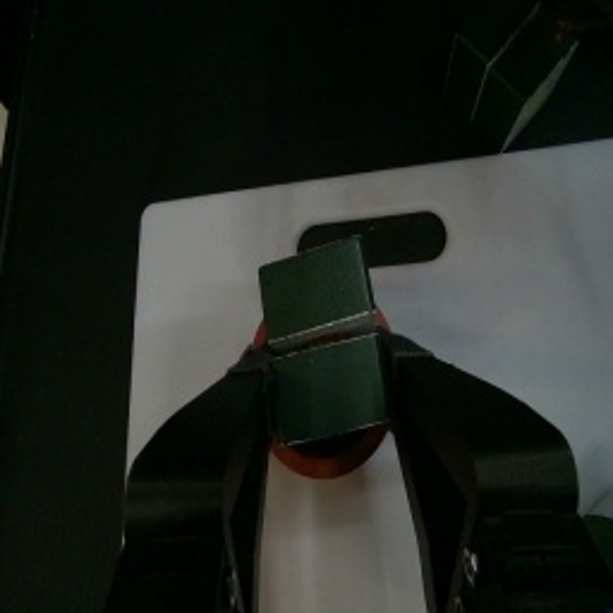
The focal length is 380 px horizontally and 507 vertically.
Depth-wise, of the white cutting board seen at column 207, row 362 and pixel column 147, row 192, the nearer is the white cutting board seen at column 207, row 362.
Along the camera's viewing axis, pixel column 243, row 111 is 24.0 cm out.
From the viewpoint of this photo, pixel column 283, row 61 is 24.4 cm away.
Between pixel column 283, row 61 and the white cutting board seen at column 207, row 362, the distance is 15.3 cm.
In camera coordinates, pixel column 106, row 460 has a depth of 20.1 cm.
In camera coordinates, pixel column 173, row 487 has a depth of 7.1 cm.
